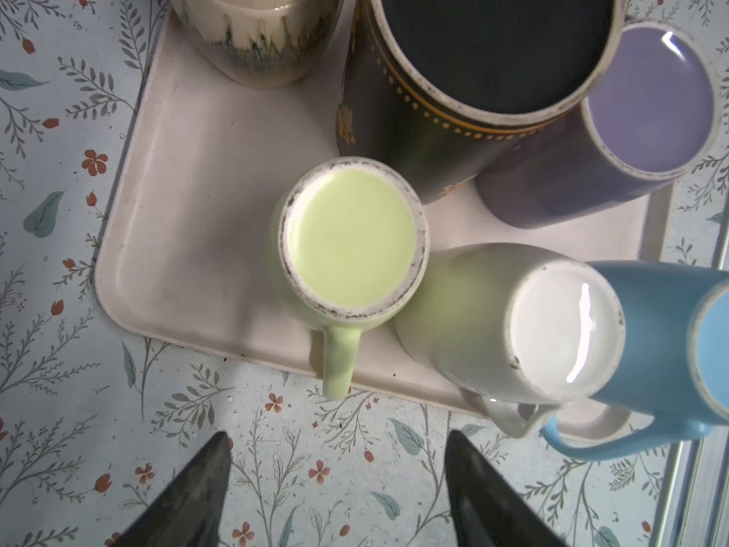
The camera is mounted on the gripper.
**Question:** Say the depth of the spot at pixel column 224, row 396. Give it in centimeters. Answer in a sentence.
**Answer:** The range from the camera to the spot at pixel column 224, row 396 is 20.1 centimeters.

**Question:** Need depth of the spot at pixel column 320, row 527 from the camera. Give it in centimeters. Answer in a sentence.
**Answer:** Along the camera's viewing axis, the spot at pixel column 320, row 527 is 21.1 centimeters out.

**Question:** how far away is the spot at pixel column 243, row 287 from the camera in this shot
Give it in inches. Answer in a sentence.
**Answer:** The estimated depth of the spot at pixel column 243, row 287 from the camera is 8.0 inches.

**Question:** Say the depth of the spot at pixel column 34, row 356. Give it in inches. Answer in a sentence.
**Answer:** The estimated depth of the spot at pixel column 34, row 356 from the camera is 7.0 inches.

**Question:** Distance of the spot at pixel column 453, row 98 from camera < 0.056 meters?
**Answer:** No.

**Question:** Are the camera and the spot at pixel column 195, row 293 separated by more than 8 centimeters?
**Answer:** Yes.

